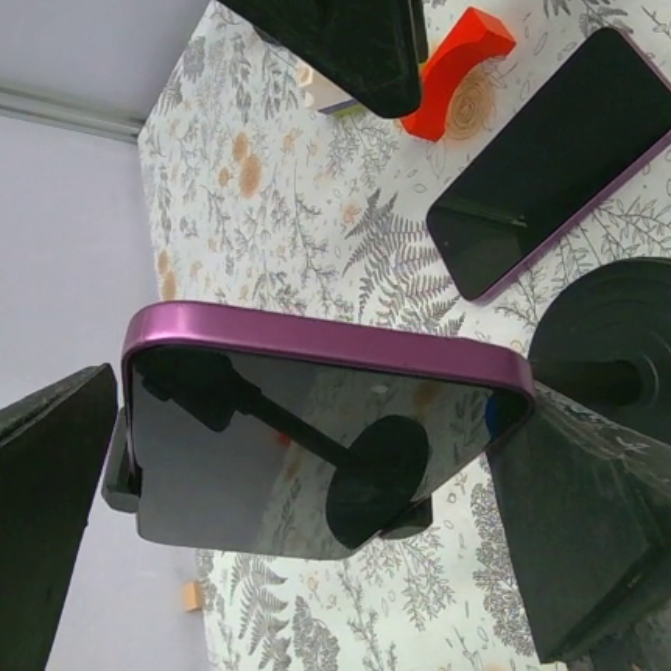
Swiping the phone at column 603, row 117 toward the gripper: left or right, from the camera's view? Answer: left
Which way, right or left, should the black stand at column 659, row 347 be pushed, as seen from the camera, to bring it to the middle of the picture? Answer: left
